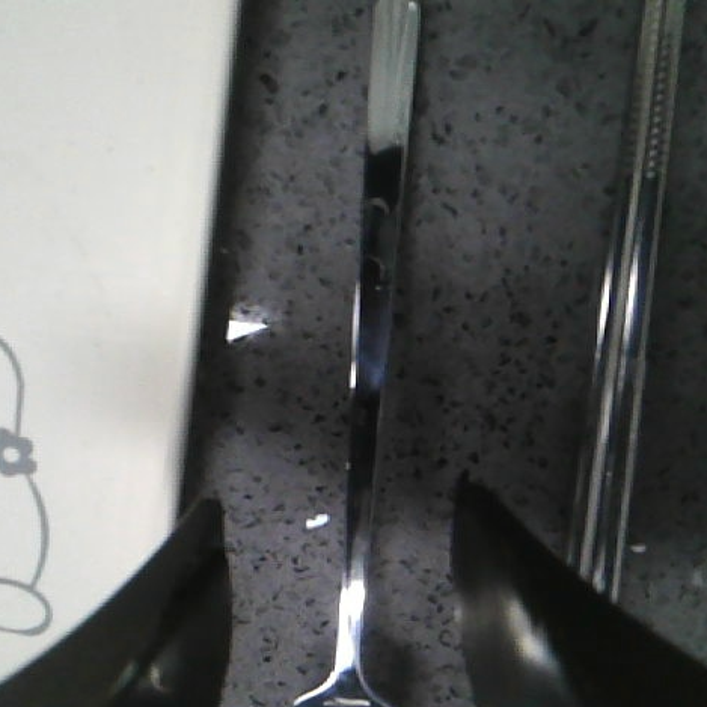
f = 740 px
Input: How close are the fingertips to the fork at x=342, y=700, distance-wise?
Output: approximately 71 millimeters
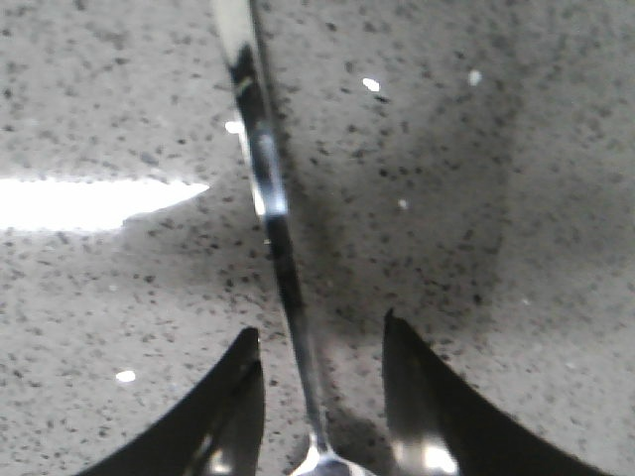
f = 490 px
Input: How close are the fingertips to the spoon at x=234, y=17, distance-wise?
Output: approximately 86 millimeters
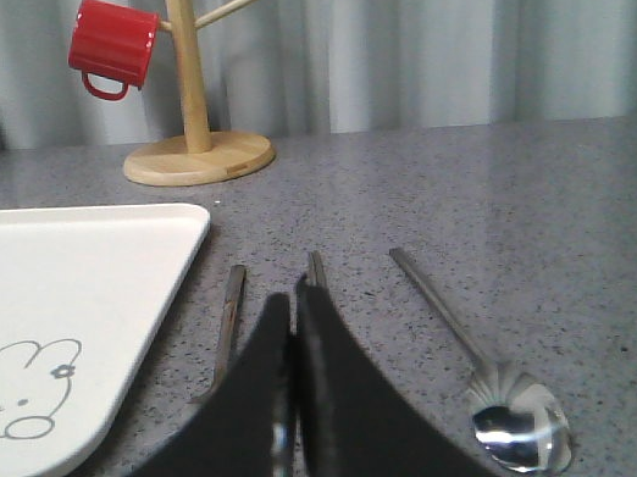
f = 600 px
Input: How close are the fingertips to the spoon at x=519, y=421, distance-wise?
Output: approximately 162 millimeters
